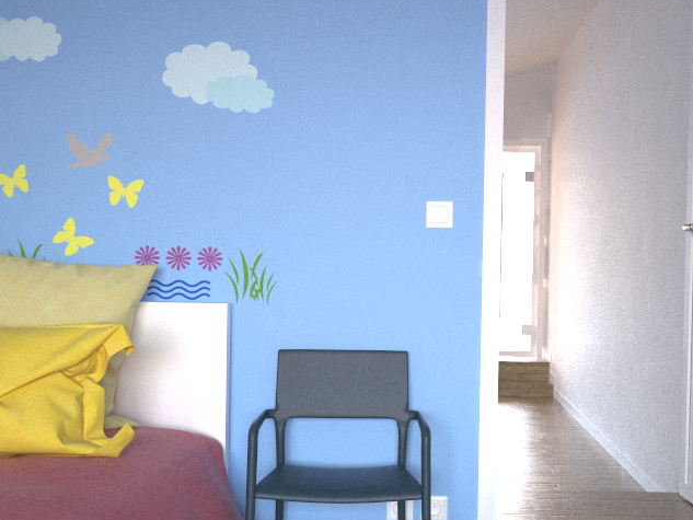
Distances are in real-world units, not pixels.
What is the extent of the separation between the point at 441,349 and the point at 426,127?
680mm

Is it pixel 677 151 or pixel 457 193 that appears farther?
pixel 677 151

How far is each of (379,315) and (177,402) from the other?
658 mm

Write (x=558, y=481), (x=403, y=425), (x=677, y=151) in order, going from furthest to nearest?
(x=558, y=481) → (x=677, y=151) → (x=403, y=425)

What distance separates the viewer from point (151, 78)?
9.91ft

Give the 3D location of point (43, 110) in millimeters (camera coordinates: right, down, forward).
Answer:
(-927, -459, 3044)

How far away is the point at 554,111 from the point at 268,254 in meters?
6.68

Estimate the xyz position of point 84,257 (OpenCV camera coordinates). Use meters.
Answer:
(-0.80, -0.01, 3.03)

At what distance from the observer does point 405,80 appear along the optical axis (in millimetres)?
2961

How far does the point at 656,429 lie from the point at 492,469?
7.82 ft

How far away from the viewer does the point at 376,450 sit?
2968 millimetres

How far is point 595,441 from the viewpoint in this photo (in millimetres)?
6546

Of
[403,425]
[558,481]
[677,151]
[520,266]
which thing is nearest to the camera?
[403,425]

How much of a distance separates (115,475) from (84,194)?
3.58 feet

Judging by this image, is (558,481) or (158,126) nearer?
(158,126)

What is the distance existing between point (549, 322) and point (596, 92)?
289cm

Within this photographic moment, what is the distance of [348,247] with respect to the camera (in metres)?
2.97

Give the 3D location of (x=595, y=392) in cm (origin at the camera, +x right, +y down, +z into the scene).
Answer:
(176, 94, 674)

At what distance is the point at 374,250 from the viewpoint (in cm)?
297

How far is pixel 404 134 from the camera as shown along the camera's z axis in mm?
2962

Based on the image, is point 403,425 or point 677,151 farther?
point 677,151

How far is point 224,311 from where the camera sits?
2.92 meters

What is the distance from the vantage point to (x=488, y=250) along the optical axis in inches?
115
